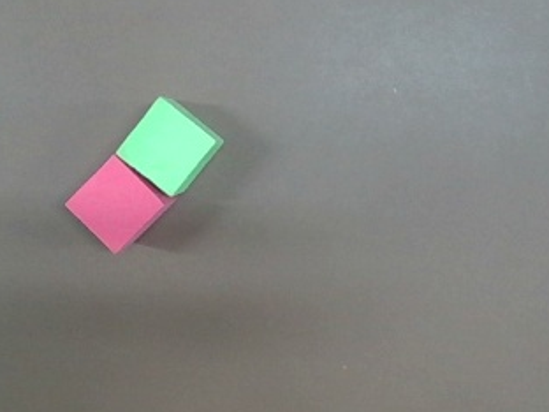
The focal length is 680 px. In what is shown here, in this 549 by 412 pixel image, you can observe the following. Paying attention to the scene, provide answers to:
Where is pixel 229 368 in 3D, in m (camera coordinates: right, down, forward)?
(-0.041, 0.151, 0.639)

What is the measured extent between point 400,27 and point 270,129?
14.5cm

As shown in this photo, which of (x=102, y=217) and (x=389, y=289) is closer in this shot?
(x=102, y=217)

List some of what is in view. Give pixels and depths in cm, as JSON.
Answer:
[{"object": "green cube", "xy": [171, 145], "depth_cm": 55.3}, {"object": "loose red cube", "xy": [118, 205], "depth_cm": 56.2}]

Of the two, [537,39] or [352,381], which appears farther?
[352,381]

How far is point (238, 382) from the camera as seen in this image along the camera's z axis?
640 mm

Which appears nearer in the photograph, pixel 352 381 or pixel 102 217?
pixel 102 217

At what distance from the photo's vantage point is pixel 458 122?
23.52 inches

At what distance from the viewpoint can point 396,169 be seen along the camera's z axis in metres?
0.606

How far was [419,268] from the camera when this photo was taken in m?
0.616

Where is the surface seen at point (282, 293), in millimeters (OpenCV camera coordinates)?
(8, 80, 627)

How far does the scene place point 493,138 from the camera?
59.8 cm

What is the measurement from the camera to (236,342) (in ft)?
2.084

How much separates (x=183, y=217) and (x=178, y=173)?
76 millimetres

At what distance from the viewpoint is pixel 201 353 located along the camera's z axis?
639 mm

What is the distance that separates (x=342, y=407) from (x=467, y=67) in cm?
33.0

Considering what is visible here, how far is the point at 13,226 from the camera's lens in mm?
633

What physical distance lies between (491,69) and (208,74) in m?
0.250
